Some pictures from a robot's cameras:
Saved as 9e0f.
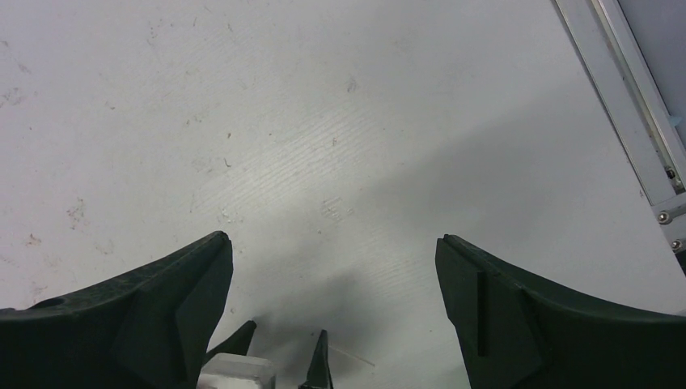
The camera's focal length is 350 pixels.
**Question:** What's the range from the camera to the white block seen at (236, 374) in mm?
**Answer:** 200 mm

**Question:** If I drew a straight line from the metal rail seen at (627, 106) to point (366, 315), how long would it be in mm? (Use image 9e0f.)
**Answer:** 308 mm

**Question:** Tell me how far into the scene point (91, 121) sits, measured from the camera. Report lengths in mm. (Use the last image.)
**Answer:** 370 mm

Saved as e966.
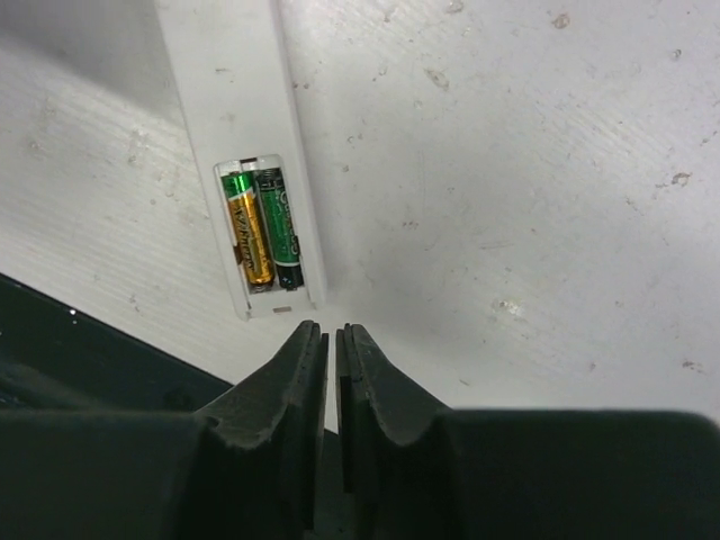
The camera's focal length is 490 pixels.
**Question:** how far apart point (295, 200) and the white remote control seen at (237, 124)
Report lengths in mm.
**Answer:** 31 mm

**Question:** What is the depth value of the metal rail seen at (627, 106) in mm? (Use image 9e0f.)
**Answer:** 309 mm

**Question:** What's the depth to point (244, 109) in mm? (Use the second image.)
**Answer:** 155 mm

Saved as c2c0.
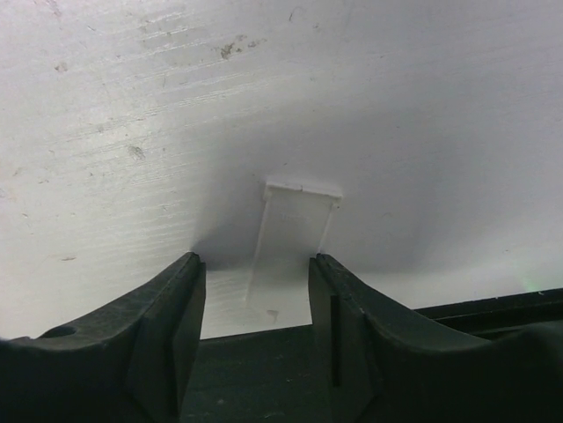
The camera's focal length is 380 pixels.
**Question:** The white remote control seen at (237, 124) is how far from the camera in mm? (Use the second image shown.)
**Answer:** 157 mm

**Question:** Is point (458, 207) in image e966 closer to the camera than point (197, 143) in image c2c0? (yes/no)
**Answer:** no

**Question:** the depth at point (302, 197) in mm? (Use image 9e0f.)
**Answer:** 349 mm

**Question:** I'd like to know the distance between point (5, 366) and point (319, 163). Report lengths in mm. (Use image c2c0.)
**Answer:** 104 mm

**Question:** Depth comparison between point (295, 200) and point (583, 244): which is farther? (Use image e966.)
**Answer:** point (583, 244)

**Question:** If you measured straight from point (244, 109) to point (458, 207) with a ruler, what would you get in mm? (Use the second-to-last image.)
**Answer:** 89 mm

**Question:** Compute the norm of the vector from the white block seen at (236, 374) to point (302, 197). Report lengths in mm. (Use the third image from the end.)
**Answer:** 180 mm

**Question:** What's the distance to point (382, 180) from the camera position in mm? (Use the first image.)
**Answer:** 336 mm

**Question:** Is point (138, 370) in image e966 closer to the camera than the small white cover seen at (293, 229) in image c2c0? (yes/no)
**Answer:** no

